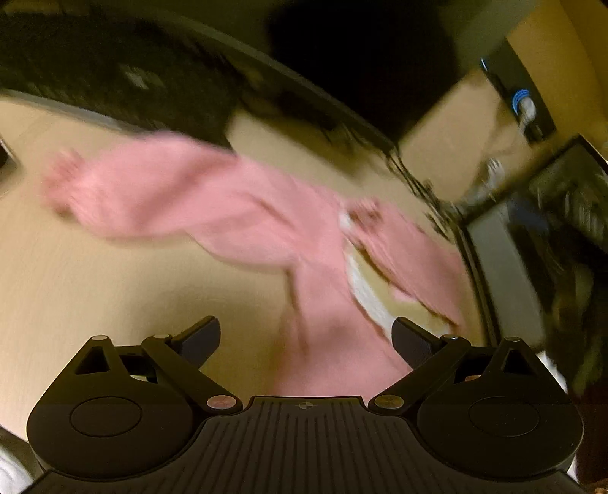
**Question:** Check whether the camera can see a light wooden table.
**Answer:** Yes.

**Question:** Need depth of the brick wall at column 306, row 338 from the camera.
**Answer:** This photo doesn't show any brick wall.

